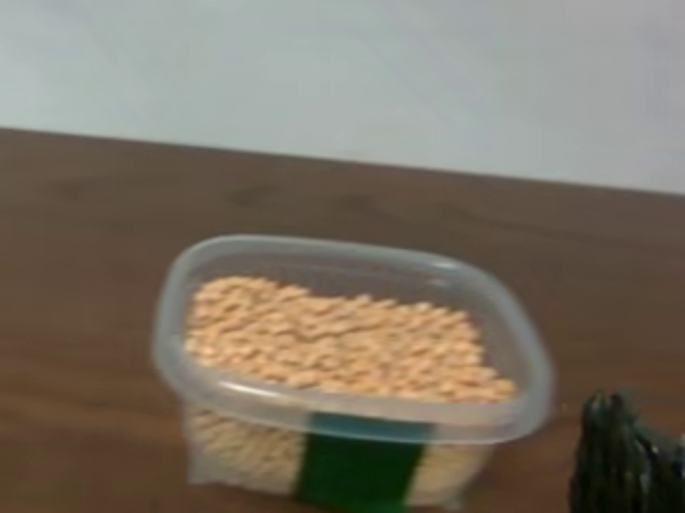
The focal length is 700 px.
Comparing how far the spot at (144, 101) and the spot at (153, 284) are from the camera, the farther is the spot at (144, 101).
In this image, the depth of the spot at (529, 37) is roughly 0.61 m.
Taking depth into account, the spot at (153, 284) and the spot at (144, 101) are 0.23 m apart.
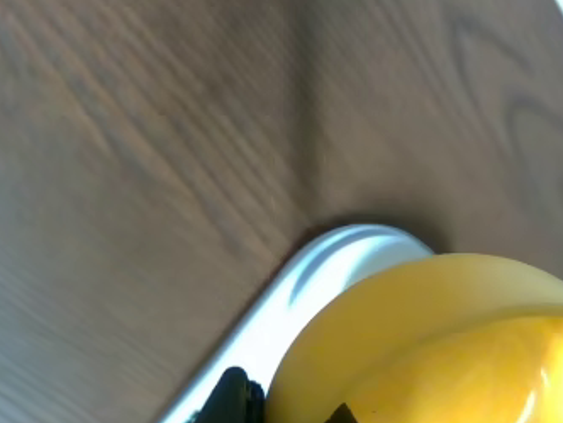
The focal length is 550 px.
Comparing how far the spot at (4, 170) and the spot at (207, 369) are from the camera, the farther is the spot at (207, 369).
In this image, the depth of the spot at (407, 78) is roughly 0.41 m.
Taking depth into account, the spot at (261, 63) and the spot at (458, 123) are 0.17 m apart.
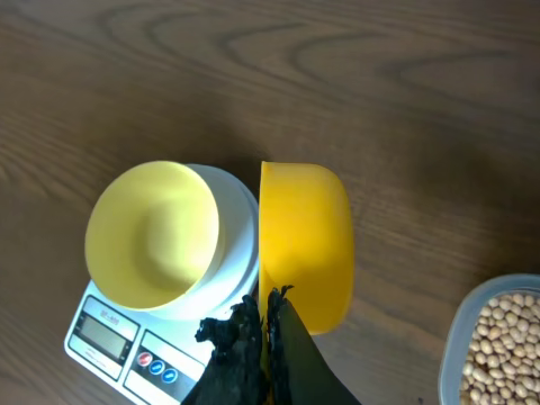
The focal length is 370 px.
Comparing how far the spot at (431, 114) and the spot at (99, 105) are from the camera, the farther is the spot at (99, 105).
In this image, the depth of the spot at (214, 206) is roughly 0.27 m.
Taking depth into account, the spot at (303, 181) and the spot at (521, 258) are 0.26 m apart.
